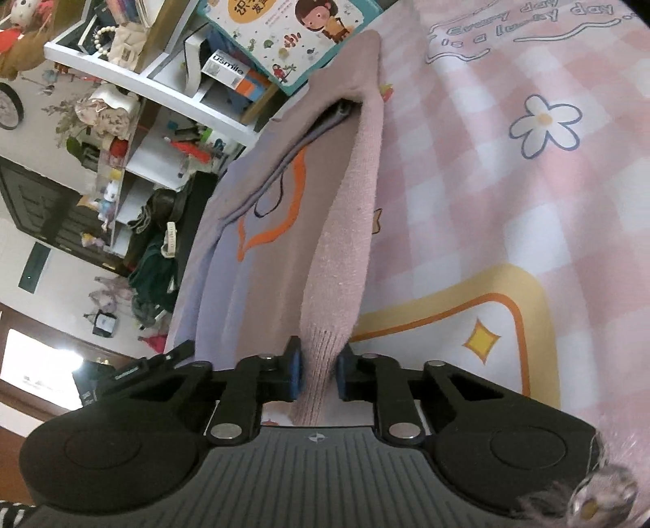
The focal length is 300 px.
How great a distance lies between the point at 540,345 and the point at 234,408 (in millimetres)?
101

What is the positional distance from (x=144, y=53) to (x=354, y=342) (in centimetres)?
67.6

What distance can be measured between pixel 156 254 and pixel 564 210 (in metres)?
0.883

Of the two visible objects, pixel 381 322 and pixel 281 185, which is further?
pixel 281 185

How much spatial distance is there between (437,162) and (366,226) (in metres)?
0.067

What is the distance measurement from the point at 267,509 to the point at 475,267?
11.9cm

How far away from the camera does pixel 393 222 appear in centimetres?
17.3

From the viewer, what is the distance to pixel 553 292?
0.086 m

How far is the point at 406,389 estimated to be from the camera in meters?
0.073

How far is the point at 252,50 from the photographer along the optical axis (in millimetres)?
449

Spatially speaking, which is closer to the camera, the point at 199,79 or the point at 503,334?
the point at 503,334

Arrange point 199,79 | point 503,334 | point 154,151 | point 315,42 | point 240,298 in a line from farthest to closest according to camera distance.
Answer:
1. point 154,151
2. point 199,79
3. point 315,42
4. point 240,298
5. point 503,334

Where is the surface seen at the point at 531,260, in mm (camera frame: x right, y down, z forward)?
(84, -4, 96)

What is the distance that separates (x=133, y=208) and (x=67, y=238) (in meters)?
1.404

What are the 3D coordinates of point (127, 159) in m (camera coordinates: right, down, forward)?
(-0.610, -0.361, 0.801)

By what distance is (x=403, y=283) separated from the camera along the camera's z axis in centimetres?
15.1

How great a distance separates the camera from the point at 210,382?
8.2 centimetres

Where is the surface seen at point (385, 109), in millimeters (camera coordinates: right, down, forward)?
(59, -137, 227)

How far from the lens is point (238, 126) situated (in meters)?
0.616

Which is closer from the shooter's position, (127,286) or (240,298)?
(240,298)

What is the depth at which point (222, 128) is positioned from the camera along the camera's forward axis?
613 millimetres

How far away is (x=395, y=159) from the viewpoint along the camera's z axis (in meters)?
0.192

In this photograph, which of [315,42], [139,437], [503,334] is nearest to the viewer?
[139,437]
